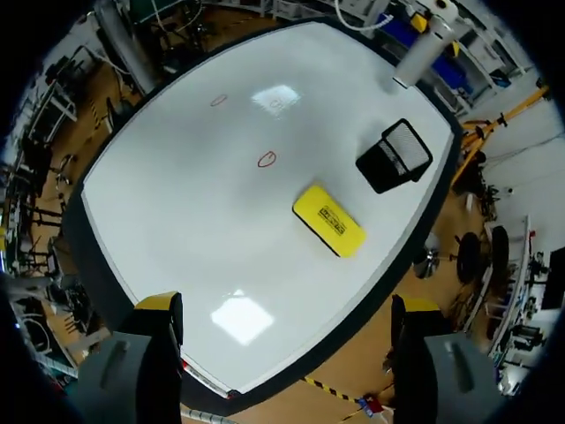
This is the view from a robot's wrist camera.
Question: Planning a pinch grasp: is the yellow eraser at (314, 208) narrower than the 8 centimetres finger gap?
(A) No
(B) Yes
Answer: B

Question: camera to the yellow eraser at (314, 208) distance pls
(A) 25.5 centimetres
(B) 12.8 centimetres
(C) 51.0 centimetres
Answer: A

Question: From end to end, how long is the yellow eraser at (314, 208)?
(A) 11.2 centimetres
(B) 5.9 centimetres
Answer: A

